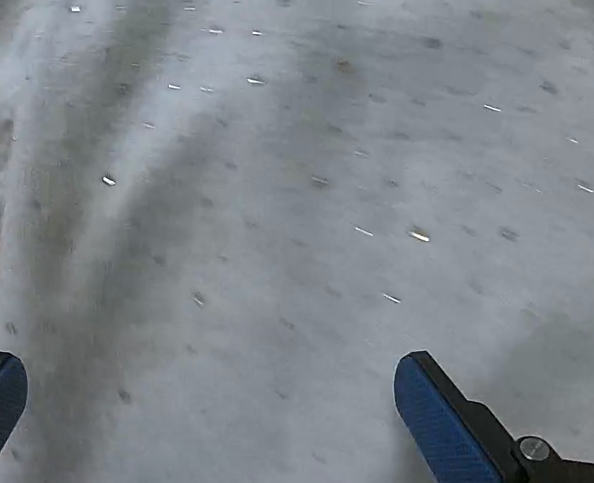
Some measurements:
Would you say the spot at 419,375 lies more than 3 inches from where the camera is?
Yes
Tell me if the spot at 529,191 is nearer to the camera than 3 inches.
No
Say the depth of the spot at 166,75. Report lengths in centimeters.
Approximately 14.4 centimeters
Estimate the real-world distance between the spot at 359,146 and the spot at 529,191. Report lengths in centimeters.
Approximately 5.9 centimeters
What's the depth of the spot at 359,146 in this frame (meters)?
Approximately 0.139 meters
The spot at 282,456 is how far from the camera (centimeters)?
Approximately 13.6 centimeters
